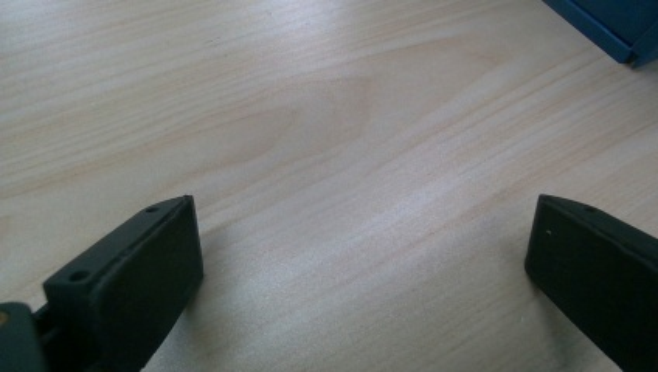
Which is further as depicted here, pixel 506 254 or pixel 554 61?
pixel 554 61

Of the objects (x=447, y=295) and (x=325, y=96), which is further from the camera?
(x=325, y=96)

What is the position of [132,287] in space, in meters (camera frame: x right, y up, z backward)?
(-0.035, -0.018, -0.059)

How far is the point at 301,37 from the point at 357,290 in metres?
0.11

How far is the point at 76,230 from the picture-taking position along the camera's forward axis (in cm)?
10.4

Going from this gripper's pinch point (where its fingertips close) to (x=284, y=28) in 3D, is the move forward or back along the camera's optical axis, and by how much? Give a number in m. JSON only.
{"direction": "forward", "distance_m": 0.032}

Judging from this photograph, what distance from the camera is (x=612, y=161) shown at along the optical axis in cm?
11.4

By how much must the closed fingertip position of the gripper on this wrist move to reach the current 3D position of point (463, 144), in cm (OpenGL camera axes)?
(3.7, 2.2, -0.4)

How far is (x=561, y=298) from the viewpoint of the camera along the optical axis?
74 millimetres

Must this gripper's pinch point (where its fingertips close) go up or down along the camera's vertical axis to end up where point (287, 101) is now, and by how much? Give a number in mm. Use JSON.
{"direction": "up", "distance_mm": 39}

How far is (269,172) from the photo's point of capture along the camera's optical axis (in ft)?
0.37

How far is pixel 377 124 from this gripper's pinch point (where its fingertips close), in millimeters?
32

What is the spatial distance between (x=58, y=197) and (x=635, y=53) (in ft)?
0.71

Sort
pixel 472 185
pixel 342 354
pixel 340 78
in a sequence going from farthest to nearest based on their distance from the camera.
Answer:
pixel 340 78 > pixel 472 185 > pixel 342 354

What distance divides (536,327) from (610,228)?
4.1 cm

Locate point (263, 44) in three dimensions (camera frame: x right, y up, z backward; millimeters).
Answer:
(-28, 60, -141)

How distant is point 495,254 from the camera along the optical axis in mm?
100

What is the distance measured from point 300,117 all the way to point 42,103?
0.322 feet

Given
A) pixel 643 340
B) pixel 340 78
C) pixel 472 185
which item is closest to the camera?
pixel 643 340

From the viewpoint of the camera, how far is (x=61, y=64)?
136 millimetres

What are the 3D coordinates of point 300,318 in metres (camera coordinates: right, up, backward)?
(-0.008, -0.036, -0.092)

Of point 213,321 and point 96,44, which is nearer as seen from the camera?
point 213,321

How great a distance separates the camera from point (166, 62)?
0.447 ft

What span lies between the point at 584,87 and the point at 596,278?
98 mm

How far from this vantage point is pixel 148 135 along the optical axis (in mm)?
120

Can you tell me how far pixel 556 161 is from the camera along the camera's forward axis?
0.12 metres

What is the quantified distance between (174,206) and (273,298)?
0.04m
